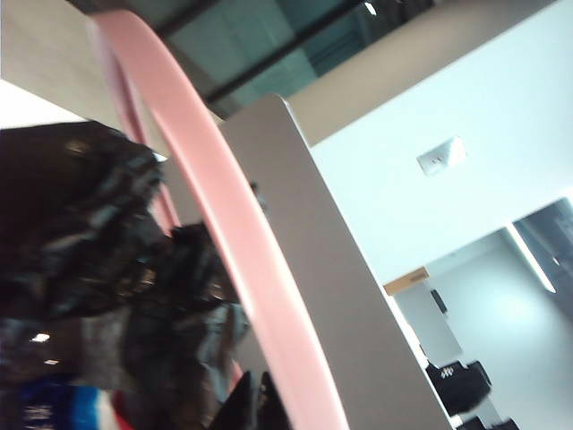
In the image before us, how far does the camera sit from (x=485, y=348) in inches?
198.99

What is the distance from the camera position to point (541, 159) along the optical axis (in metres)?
2.068

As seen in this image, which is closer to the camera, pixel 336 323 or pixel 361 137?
pixel 336 323

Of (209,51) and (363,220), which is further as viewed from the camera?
(209,51)

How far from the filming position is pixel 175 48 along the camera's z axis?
3.480 metres

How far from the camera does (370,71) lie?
2206 mm

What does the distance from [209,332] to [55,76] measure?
2.433 metres

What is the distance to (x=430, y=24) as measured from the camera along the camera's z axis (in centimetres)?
222.8

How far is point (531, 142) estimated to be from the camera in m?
2.025

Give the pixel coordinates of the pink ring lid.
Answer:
[243, 269]

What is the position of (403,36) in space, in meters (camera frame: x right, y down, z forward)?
(0.630, -1.000, 2.306)

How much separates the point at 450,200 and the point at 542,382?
376.8cm

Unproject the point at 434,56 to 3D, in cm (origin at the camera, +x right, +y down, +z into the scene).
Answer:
(67.8, -74.4, 194.0)

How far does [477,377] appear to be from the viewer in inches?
100.61

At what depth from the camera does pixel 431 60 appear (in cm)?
193.5

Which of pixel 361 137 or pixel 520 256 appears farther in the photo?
pixel 520 256

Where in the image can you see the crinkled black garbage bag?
(98, 233)

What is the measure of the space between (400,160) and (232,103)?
109.44 inches

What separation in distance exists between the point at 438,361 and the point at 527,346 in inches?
69.57
